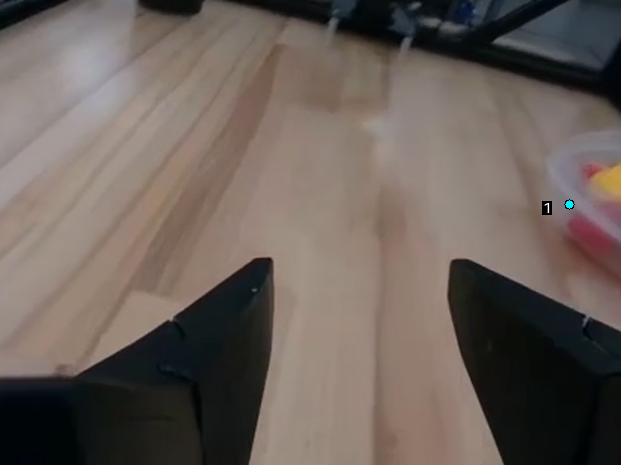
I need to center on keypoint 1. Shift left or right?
Right
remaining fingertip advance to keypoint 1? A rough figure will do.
0.27 meters
